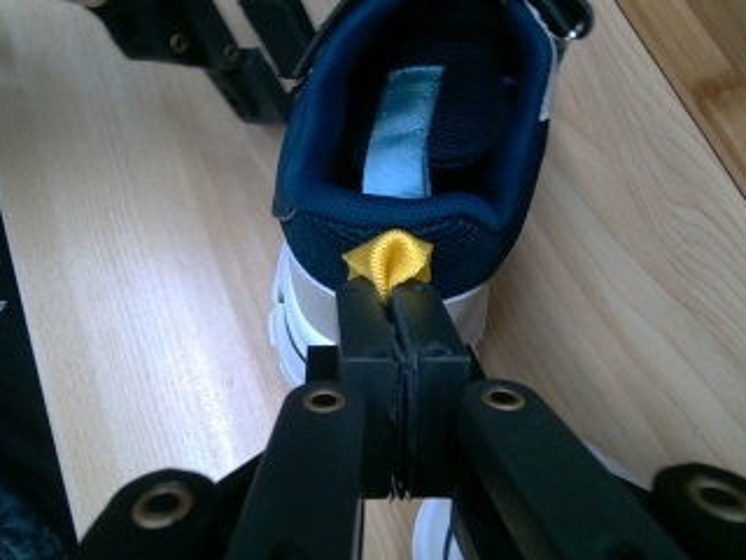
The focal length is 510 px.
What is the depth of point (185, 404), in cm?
20.1
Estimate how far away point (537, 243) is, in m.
0.21
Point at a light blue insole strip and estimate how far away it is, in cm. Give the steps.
Pixel: (402, 129)
Edge pixels: (373, 126), (428, 133)
Apparent span = √((428 − 373)² + (133 − 126)²) = 55 px
Real span ≈ 1.5 cm
Distance = focal length × real span ÷ apparent span = 510 × 1.5 ÷ 55 = 13.9 cm
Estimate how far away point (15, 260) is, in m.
0.22
